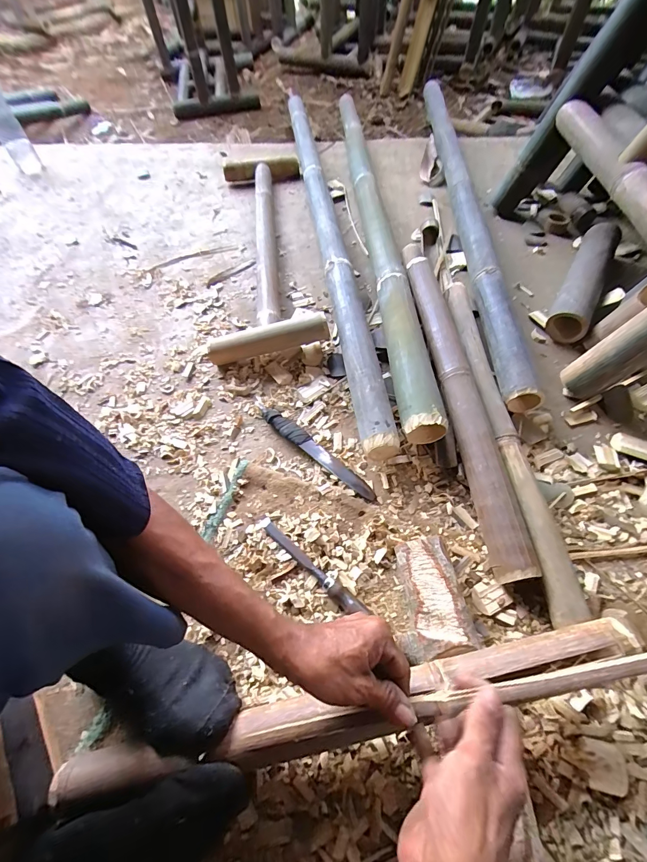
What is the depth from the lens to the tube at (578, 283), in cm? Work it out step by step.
Edges: (613, 221), (558, 343)
Physical size across the view ≈ 29.6 cm
Size in the image = √((613 − 558)² + (343 − 221)²) = 134 px
Focal length ≈ 360 px
Depth = focal length × physical size ÷ size in the image = 360 × 29.6 ÷ 134 = 79.5 cm
